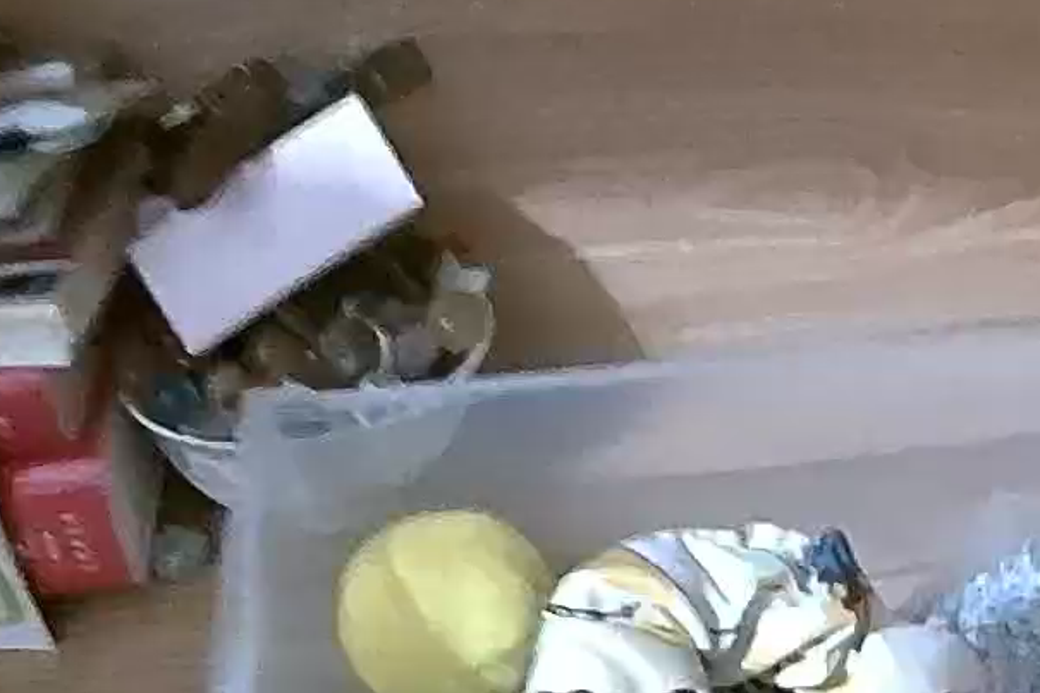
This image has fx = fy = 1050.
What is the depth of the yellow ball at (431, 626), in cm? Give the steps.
True size ≈ 4.8 cm
Edge pixels: (368, 690), (524, 534)
Apparent size = √((524 - 368)² + (690 - 534)²) = 221 px
Distance from the camera = focal length × true size / apparent size = 1050 × 4.8 / 221 = 22.8 cm
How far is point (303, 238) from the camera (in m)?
0.25
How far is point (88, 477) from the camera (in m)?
0.23
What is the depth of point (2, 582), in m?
0.23
